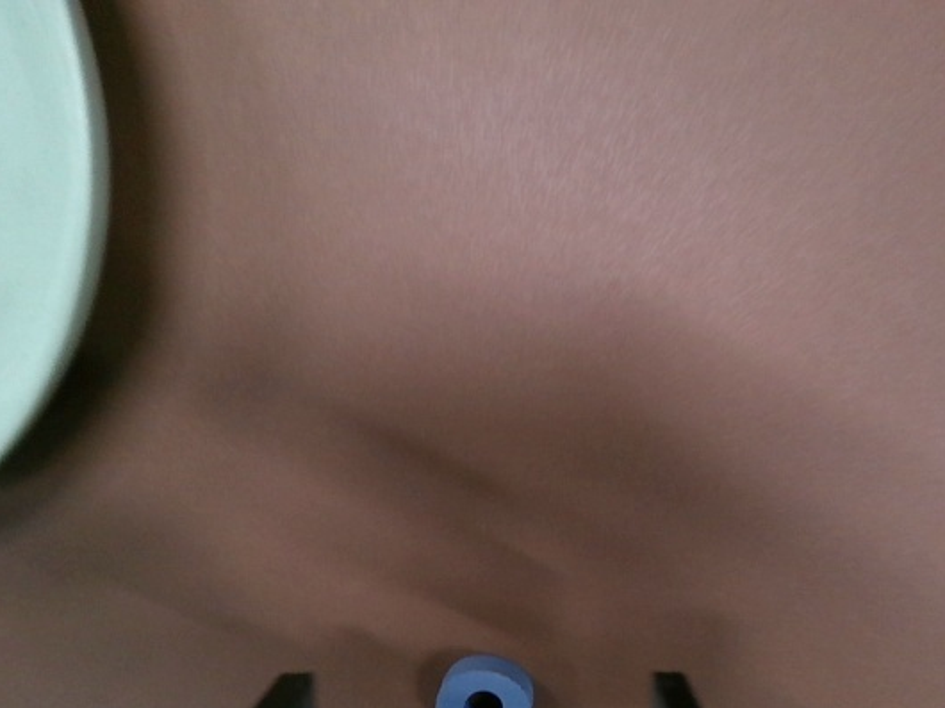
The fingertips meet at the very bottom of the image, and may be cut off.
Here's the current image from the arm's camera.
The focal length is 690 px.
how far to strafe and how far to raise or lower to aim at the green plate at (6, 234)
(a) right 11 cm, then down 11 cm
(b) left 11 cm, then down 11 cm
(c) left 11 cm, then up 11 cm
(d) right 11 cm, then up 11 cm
c
